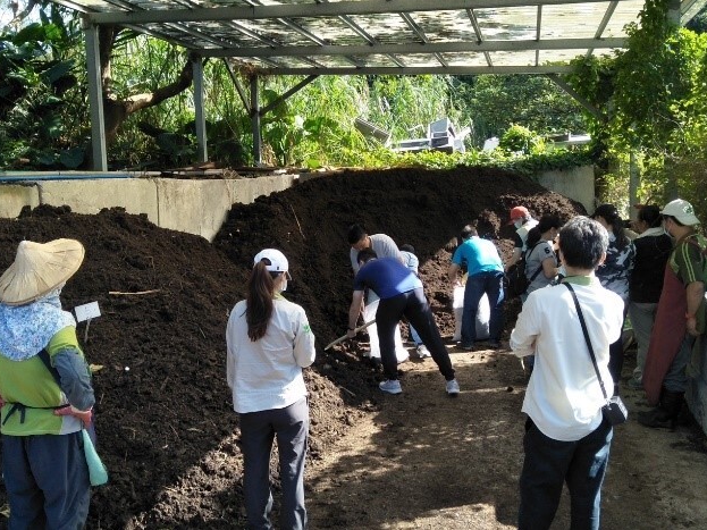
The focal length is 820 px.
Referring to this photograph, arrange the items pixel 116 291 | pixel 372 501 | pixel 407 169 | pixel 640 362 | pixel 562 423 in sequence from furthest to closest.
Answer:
pixel 407 169 > pixel 640 362 > pixel 116 291 > pixel 372 501 > pixel 562 423

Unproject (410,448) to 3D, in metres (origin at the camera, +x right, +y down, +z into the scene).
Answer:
(0.44, 1.44, 6.39)

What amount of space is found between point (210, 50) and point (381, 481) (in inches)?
399

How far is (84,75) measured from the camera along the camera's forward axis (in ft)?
53.7

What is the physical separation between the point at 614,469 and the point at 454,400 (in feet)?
6.85

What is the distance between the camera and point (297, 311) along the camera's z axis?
4.52 m

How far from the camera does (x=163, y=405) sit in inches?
217

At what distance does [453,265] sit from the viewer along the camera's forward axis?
9875 millimetres

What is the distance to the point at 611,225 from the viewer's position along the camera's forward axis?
7696mm

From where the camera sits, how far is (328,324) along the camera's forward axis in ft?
30.7

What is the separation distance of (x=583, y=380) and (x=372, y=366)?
4.88m

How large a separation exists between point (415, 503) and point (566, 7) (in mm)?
7933

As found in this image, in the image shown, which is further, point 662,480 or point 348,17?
point 348,17

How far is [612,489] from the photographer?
5.43 metres

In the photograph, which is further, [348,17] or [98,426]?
[348,17]

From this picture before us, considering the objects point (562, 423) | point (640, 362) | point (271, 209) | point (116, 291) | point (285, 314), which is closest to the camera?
point (562, 423)

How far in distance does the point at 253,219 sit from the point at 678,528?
706 centimetres

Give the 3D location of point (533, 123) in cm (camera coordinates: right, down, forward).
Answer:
(801, -630, 3645)

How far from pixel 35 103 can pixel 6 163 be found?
206cm

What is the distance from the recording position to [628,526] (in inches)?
192

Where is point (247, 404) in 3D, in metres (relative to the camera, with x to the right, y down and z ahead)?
(-0.57, 0.76, 4.42)

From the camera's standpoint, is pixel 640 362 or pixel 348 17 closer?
pixel 640 362

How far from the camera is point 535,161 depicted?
1950cm
